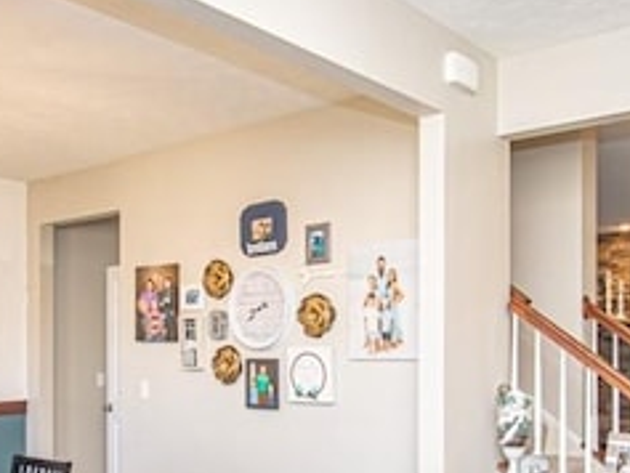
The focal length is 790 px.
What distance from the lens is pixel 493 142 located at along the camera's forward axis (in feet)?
12.3

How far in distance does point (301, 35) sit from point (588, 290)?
2.65 meters

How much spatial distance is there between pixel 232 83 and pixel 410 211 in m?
1.11

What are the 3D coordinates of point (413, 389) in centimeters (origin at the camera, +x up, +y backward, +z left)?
(-80, -400, -51)

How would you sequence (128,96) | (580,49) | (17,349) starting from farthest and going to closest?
1. (17,349)
2. (128,96)
3. (580,49)

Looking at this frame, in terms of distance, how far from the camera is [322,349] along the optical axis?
14.4 ft

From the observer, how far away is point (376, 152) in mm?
4325

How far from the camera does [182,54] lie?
379cm

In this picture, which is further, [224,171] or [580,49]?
[224,171]

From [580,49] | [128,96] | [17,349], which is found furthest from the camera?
[17,349]

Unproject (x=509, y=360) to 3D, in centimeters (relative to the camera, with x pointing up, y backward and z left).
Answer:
(-60, -371, -93)

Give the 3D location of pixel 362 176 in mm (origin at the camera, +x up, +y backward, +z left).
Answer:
(303, -4367, -265)

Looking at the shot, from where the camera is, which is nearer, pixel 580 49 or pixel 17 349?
pixel 580 49

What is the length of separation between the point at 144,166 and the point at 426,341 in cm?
300

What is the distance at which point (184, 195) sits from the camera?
17.6ft

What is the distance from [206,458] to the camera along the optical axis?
16.4 ft

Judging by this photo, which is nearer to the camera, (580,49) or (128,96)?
(580,49)

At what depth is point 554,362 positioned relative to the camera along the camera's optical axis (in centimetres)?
451

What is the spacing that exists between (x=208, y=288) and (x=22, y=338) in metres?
2.22

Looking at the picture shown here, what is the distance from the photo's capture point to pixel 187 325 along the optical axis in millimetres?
5230

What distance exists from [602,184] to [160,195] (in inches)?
136

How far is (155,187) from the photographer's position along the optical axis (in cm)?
557

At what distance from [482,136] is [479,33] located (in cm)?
44
